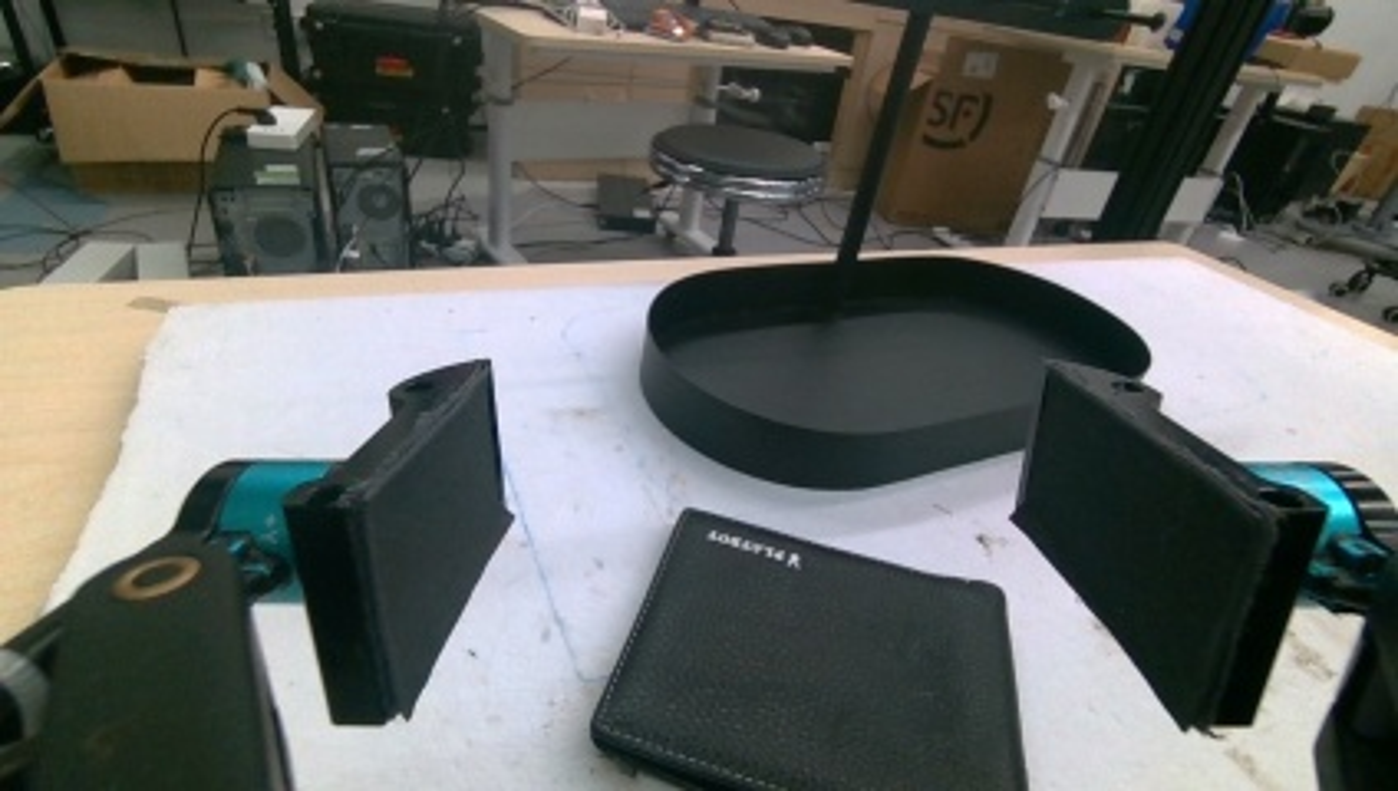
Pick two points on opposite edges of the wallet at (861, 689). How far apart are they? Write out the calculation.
True size ≈ 11.3 cm
Edge pixels: (630, 633), (1020, 728)
Size in pixels = sqrt((1020 - 630)^2 + (728 - 633)^2) = 401 px
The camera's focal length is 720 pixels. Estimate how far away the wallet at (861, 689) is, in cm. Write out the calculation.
Distance = focal length * true size / size in pixels = 720 * 11.3 / 401 = 20.3 cm
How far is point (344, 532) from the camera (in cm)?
6.7
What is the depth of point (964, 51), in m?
2.30
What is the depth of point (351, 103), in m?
2.39
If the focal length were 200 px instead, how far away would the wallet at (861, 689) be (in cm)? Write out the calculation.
Distance = focal length * true size / size in pixels = 200 * 11.3 / 401 = 5.6 cm
